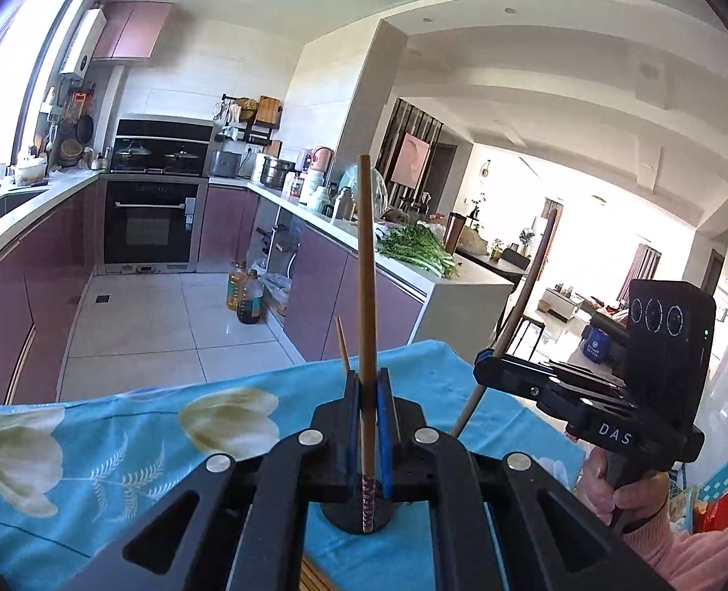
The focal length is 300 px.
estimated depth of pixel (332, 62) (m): 1.8
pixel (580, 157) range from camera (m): 3.1
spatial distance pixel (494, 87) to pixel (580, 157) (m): 2.2
